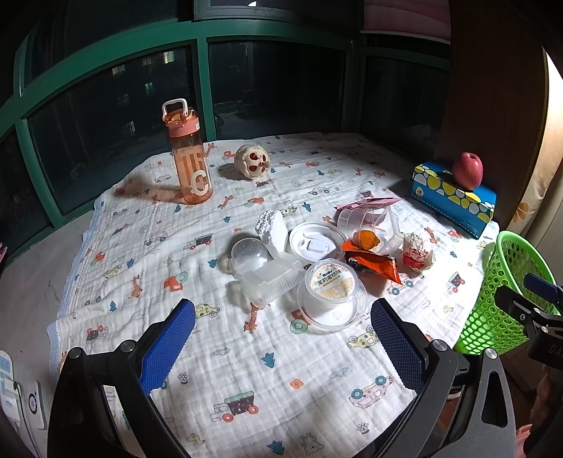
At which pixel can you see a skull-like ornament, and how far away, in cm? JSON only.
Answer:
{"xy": [252, 164], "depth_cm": 50.2}

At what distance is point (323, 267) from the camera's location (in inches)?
11.24

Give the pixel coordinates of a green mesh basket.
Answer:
(493, 282)

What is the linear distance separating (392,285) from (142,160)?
0.738 meters

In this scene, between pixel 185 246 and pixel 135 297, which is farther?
pixel 185 246

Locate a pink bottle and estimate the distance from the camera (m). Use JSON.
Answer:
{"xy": [188, 155], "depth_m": 0.393}

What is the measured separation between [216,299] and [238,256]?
0.233 ft

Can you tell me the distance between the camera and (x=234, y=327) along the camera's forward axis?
25.8 centimetres

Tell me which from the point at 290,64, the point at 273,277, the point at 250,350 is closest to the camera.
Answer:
the point at 250,350

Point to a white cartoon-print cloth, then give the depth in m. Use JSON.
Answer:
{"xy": [246, 370], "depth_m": 0.215}

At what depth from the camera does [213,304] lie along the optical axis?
0.926 ft

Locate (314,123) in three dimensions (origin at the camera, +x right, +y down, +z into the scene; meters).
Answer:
(0.138, -0.478, 0.790)

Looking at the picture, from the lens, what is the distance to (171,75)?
1.435 feet

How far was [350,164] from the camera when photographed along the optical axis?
2.016 ft

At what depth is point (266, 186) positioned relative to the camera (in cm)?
51.4

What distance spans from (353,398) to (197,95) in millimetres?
761

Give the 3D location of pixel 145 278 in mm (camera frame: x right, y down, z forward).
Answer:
(-230, 65, 311)

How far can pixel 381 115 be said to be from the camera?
28.75 inches

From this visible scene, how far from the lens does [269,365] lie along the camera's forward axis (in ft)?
0.720

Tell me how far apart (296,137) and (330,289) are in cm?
65.7

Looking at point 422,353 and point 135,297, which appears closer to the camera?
point 422,353
